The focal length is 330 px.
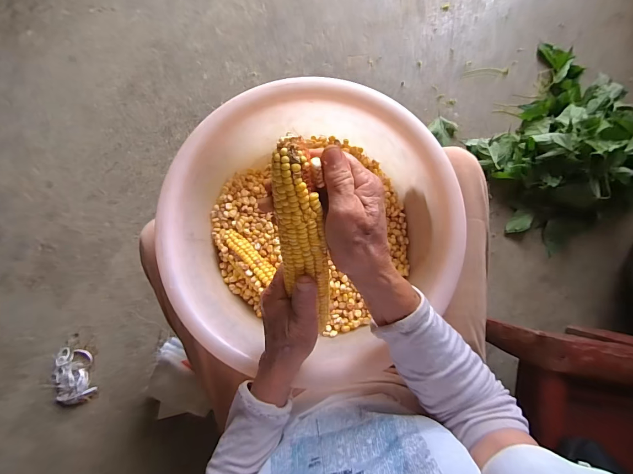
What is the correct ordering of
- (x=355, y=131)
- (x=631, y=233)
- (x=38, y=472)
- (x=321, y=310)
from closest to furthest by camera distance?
1. (x=321, y=310)
2. (x=355, y=131)
3. (x=631, y=233)
4. (x=38, y=472)

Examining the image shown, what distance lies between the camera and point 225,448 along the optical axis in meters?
0.346

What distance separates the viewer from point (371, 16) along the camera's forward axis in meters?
0.856

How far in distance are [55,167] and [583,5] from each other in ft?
4.611

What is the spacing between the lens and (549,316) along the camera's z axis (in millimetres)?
750

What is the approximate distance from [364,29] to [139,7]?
0.608 m

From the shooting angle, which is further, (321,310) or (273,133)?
(273,133)

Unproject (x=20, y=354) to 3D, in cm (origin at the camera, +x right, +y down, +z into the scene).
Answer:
(-74.6, 29.6, 82.6)

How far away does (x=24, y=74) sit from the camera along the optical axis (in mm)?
879

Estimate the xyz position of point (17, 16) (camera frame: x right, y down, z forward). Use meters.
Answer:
(-0.819, -0.604, 0.900)

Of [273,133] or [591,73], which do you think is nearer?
[273,133]

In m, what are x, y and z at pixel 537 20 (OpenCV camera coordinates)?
(0.562, -0.551, 0.835)

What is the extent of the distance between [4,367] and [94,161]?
0.562m

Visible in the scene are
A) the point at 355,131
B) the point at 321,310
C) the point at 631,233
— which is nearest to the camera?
the point at 321,310

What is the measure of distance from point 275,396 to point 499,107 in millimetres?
846

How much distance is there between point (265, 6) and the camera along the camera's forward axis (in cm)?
87.5

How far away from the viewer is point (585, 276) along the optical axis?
0.742 m

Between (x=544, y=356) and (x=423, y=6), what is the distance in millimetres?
861

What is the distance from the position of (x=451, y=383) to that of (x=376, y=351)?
9.9 cm

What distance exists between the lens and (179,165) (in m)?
0.409

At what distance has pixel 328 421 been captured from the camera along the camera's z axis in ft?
1.172

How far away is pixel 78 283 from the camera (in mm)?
822

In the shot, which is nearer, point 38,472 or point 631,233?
point 631,233
